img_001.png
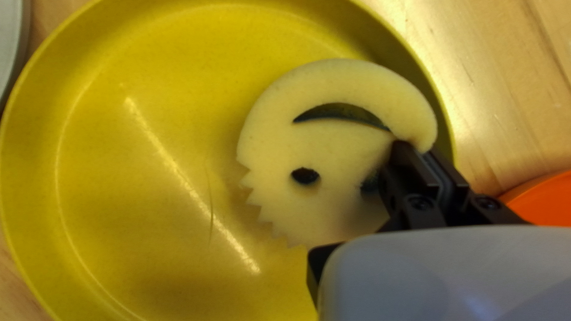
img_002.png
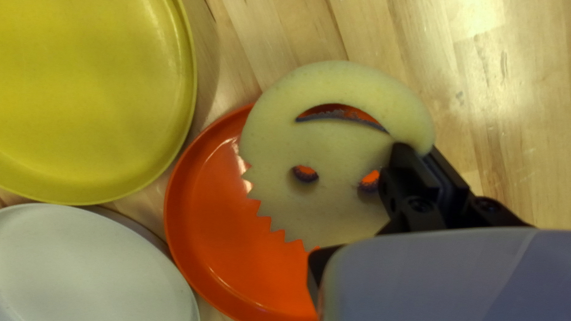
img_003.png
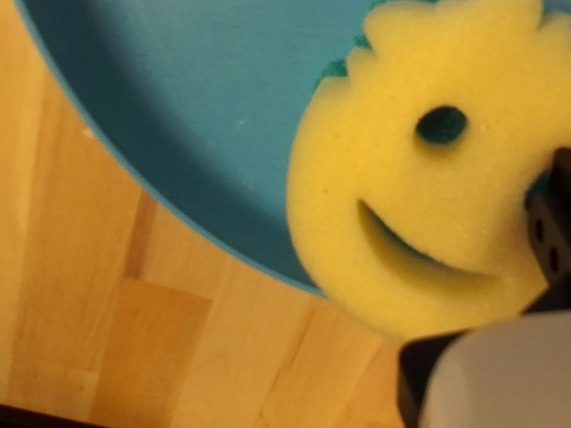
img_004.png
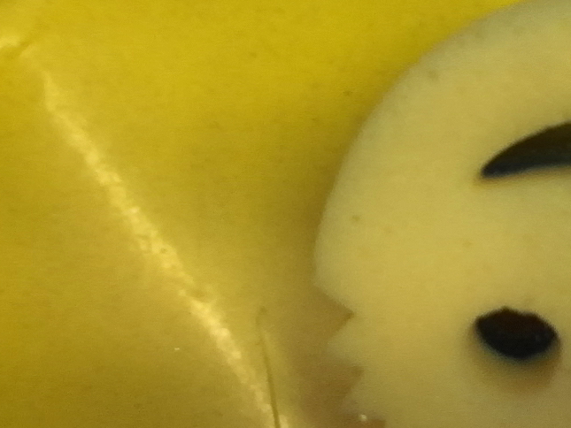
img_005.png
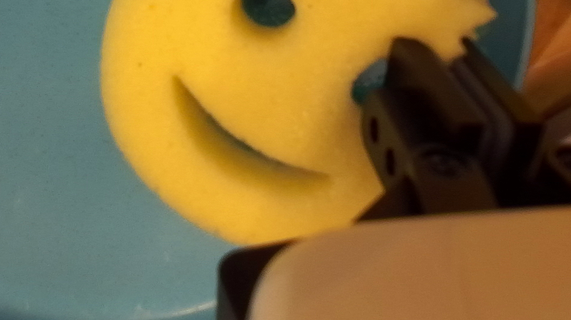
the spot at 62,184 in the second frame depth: 28.5 cm
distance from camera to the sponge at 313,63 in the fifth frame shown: 15.5 cm
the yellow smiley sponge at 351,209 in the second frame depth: 16.5 cm
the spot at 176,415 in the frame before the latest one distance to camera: 21.2 cm
